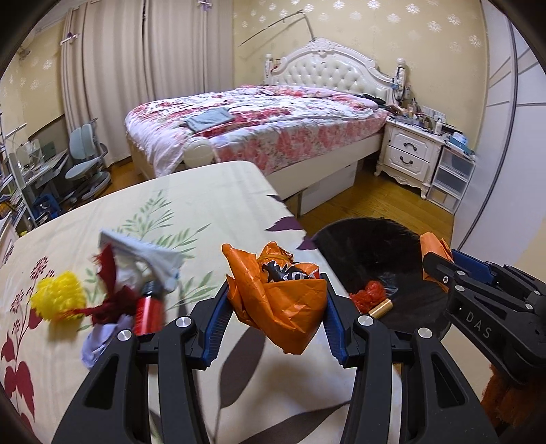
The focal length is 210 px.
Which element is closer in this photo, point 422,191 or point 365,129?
point 365,129

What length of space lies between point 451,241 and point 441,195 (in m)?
0.525

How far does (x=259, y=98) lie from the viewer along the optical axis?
1248 mm

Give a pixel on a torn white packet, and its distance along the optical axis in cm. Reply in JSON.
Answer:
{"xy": [143, 250], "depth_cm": 16.6}

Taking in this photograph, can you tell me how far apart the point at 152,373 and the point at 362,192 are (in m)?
1.658

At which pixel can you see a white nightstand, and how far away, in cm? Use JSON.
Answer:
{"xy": [407, 152], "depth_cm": 139.1}

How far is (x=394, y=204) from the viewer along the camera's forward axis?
1409 mm

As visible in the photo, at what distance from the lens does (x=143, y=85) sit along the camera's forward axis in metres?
1.771

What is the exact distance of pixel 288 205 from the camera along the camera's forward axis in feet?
3.695

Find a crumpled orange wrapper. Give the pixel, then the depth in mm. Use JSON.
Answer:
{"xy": [283, 300], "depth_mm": 90}

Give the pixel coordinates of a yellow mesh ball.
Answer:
(58,295)

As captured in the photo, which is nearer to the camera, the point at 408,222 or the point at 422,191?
the point at 408,222

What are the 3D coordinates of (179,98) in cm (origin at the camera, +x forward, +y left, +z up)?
(162.1, 93.4, 129.0)

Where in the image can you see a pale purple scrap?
(99, 344)

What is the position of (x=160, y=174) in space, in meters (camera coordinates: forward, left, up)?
(0.597, 0.370, 0.180)

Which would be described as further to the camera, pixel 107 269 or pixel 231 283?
pixel 107 269

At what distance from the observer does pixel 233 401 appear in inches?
4.37

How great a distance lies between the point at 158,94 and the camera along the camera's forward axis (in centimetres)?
199.6

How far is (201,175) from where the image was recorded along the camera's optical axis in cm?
36.3

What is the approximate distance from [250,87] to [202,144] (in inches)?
77.38

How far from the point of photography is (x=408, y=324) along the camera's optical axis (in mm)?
271

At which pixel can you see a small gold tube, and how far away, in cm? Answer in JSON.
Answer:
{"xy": [380, 307], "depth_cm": 33.2}
